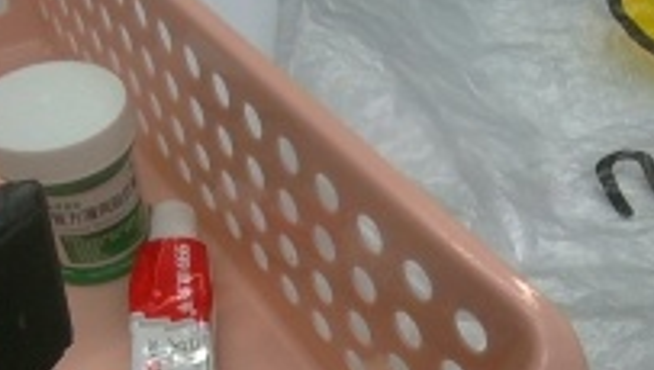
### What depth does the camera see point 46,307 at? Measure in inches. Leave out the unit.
3

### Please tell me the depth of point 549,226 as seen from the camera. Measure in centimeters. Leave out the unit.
24

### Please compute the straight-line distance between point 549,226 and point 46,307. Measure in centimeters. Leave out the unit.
19

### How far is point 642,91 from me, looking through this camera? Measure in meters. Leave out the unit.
0.29

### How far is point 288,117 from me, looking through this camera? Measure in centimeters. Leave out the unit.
15

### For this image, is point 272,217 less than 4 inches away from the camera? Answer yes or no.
no

